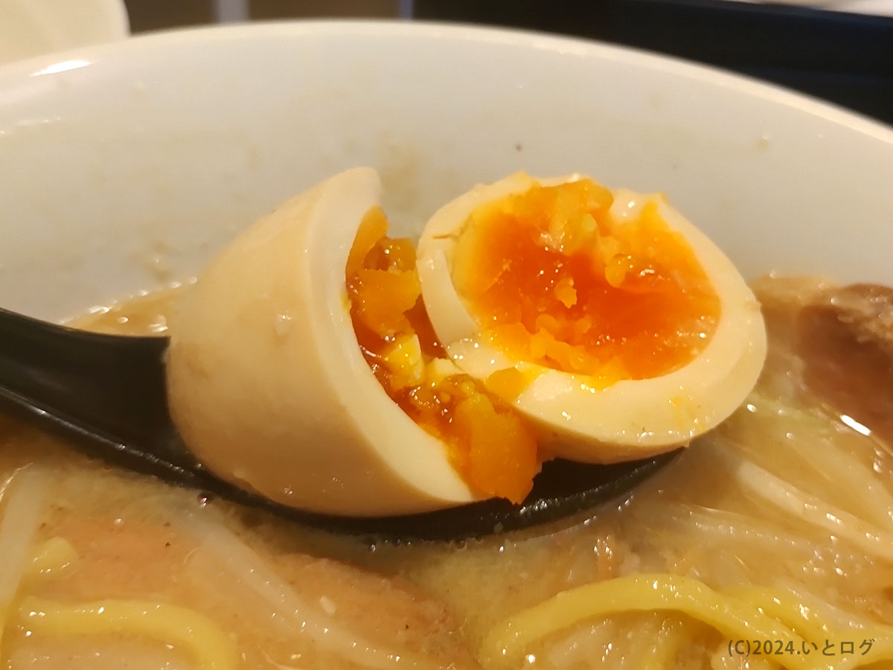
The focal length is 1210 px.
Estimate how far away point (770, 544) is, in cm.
16.2
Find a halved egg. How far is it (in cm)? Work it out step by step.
Location: (589, 316)
Edges: (423, 232), (747, 390)
Span in the image = sqrt((747 - 423)^2 + (390 - 232)^2) = 360 px
Physical span: about 4.6 cm
Depth = focal length * physical span / span in the image = 1210 * 4.6 / 360 = 15.5 cm
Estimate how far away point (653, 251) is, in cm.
16.1
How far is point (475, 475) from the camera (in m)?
0.146
